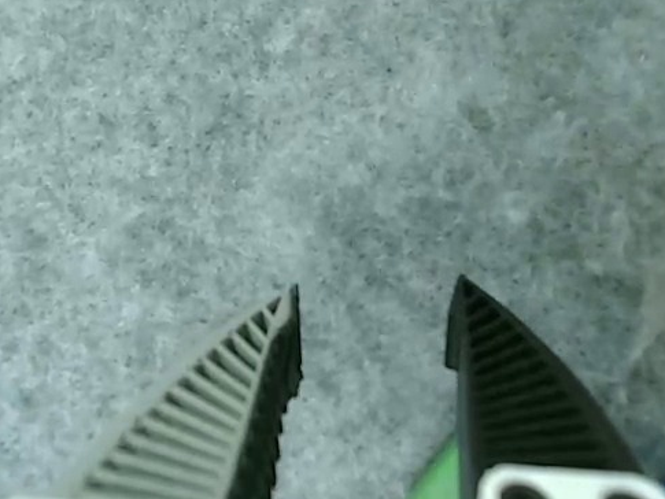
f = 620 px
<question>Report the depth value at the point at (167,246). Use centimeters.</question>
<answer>14.6cm</answer>
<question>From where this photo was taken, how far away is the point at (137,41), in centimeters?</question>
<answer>14.2cm</answer>
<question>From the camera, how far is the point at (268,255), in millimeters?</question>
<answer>145mm</answer>
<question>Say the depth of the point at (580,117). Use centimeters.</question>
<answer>13.5cm</answer>
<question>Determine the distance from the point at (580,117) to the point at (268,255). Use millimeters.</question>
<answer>77mm</answer>
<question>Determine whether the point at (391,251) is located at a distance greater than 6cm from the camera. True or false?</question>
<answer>True</answer>
